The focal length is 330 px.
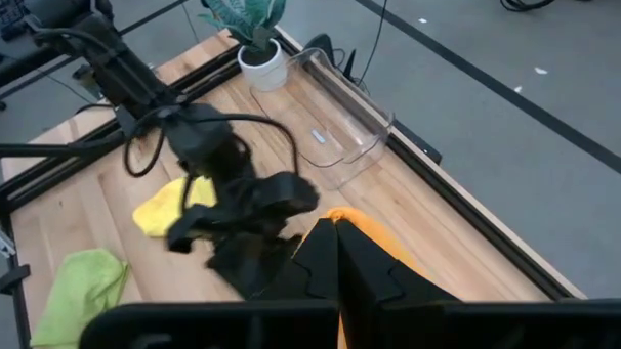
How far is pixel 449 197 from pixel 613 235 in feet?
4.03

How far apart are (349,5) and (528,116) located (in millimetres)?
1358

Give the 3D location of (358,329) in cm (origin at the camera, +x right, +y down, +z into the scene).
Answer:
(1.1, 3.6, 7.6)

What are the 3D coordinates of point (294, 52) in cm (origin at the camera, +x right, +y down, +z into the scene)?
(-3.8, -29.7, 80.7)

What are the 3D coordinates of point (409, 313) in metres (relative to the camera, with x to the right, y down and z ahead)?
(0.015, 0.021, 0.050)

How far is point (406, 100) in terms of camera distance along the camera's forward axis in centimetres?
179.8

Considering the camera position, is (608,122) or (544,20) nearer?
(608,122)

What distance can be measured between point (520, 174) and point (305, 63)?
1.22 meters

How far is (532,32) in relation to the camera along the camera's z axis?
1.90 meters

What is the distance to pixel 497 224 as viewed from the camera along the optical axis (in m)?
0.54

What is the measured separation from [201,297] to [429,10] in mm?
2235

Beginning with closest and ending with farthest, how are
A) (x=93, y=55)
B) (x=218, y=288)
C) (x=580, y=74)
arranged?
(x=93, y=55) < (x=218, y=288) < (x=580, y=74)

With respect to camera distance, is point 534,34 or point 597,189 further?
point 534,34

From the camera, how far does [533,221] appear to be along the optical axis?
138.2 centimetres

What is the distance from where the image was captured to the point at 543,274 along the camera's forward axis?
1.602 ft

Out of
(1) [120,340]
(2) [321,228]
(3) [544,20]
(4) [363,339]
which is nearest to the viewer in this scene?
(1) [120,340]

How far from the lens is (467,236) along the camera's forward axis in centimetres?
54.6

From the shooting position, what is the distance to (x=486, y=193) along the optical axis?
4.830 ft

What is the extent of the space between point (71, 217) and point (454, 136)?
5.148ft

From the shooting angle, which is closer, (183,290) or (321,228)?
(321,228)

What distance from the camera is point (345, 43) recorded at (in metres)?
2.10

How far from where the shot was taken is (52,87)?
227.9 centimetres

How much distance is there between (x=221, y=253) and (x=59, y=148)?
59.2 centimetres
